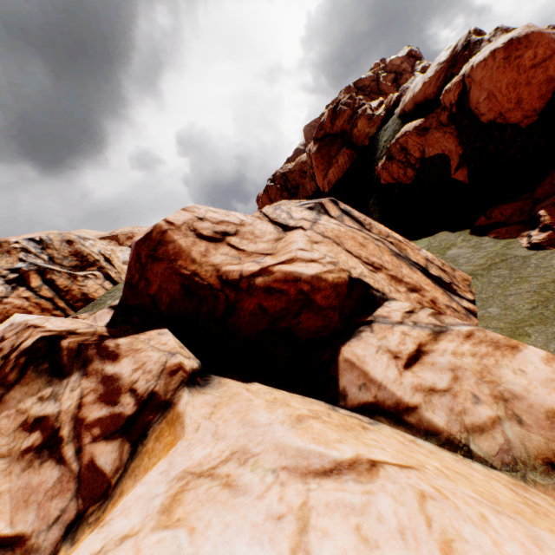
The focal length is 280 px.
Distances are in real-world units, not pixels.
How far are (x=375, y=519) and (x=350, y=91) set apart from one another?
8576 cm

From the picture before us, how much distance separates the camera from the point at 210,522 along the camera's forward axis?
8.12 feet

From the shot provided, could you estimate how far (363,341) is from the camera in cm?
636

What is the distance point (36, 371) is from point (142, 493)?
4.32 m

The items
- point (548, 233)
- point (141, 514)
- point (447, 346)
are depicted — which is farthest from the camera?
point (548, 233)

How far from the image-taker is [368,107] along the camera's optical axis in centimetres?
3553

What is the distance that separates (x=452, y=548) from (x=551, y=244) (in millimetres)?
14939

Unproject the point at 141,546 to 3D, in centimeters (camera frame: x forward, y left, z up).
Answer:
(233, 114, -226)

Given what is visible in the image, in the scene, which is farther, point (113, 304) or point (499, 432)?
point (113, 304)

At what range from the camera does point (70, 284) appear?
133 ft

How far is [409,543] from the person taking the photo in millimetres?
2141

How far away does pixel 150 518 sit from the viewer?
2637 mm

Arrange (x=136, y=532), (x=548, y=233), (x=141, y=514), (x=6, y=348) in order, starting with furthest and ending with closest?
(x=548, y=233), (x=6, y=348), (x=141, y=514), (x=136, y=532)

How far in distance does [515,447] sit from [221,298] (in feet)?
20.0

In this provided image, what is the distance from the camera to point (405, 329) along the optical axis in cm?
636

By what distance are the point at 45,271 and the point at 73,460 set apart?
4474 centimetres

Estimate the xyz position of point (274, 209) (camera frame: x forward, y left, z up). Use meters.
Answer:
(10.81, 0.12, 2.65)

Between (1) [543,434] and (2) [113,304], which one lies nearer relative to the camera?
(1) [543,434]

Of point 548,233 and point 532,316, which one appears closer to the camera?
point 532,316

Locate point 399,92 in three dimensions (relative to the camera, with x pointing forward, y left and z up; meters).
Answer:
(32.47, -14.26, 21.66)

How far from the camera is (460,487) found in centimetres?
297

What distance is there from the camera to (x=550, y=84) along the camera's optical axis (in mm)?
15984

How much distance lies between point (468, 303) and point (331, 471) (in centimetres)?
1077
